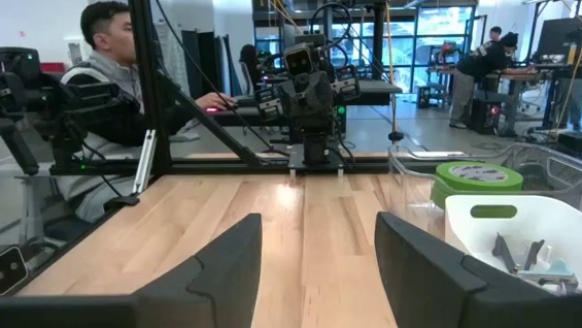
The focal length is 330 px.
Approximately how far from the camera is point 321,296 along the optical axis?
367mm

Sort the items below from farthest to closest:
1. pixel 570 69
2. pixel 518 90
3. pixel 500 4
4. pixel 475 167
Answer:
1. pixel 500 4
2. pixel 518 90
3. pixel 570 69
4. pixel 475 167

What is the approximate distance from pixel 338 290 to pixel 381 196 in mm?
293

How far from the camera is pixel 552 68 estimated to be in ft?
11.772

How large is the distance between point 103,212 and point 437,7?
550.3 cm

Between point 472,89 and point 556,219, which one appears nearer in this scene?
point 556,219

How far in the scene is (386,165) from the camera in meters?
0.759

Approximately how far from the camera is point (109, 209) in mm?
608

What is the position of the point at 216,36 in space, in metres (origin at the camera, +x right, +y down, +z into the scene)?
(-1.114, -1.908, 5.032)

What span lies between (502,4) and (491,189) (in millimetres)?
5572

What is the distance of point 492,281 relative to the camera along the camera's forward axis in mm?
63

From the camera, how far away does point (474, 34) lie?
4901 mm

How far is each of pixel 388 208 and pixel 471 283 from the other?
1.756 feet

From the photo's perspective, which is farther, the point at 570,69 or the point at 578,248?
the point at 570,69

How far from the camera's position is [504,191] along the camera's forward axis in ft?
1.519

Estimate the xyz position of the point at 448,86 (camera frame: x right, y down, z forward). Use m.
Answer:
(2.361, -1.164, 5.015)

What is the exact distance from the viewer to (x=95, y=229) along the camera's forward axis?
52.8 centimetres
